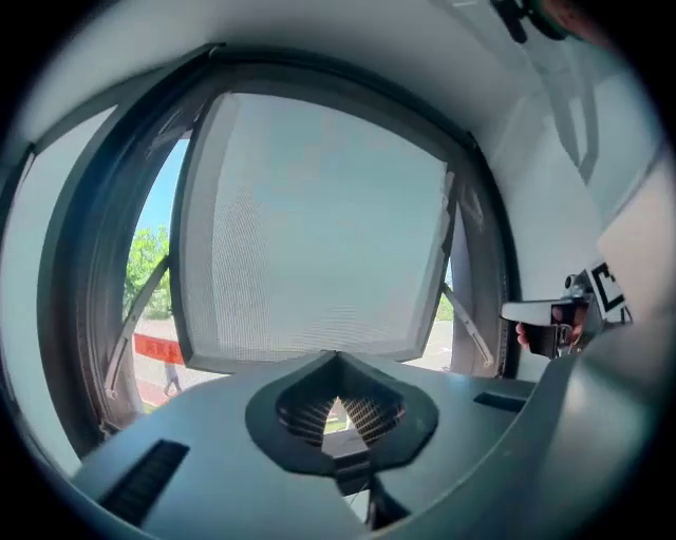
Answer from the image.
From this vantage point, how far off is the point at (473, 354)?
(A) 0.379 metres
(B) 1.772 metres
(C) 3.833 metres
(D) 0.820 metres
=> A
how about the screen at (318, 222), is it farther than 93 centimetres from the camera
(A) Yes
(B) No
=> B
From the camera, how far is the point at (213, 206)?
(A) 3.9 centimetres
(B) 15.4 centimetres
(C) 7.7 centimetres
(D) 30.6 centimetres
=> D
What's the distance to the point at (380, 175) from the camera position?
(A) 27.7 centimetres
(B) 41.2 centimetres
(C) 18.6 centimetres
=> B
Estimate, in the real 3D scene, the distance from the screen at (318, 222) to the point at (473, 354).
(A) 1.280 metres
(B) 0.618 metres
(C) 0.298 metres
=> B
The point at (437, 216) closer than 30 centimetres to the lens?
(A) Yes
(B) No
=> B
